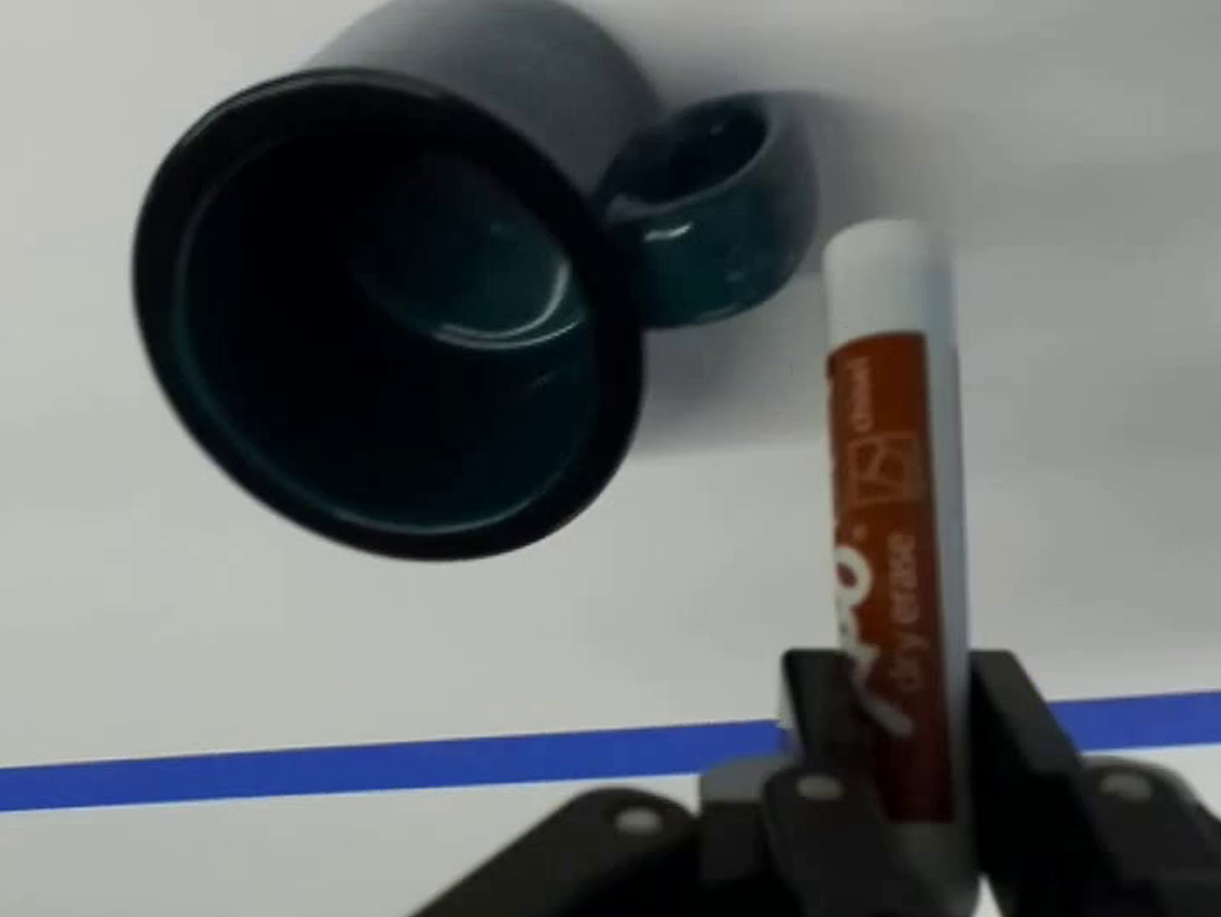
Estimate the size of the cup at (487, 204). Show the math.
Real span ≈ 13.2 cm
Edge pixels: (241, 483), (624, 50)
Span in the image = √((624 − 241)² + (483 − 50)²) = 578 px
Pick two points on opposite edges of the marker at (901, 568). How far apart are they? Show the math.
Real span ≈ 1.6 cm
Edge pixels: (837, 571), (966, 566)
Span in the image = √((966 − 837)² + (571 − 566)²) = 129 px
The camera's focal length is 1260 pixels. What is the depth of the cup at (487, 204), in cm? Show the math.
Depth = focal length × real span / span in the image = 1260 × 13.2 / 578 = 28.8 cm
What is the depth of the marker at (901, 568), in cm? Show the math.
Depth = focal length × real span / span in the image = 1260 × 1.6 / 129 = 15.6 cm
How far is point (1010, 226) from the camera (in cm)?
31.6
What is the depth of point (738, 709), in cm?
42.8
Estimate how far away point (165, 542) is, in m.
0.41
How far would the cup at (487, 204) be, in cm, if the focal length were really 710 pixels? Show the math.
Depth = focal length × real span / span in the image = 710 × 13.2 / 578 = 16.2 cm
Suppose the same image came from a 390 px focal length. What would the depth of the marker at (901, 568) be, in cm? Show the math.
Depth = focal length × real span / span in the image = 390 × 1.6 / 129 = 4.8 cm
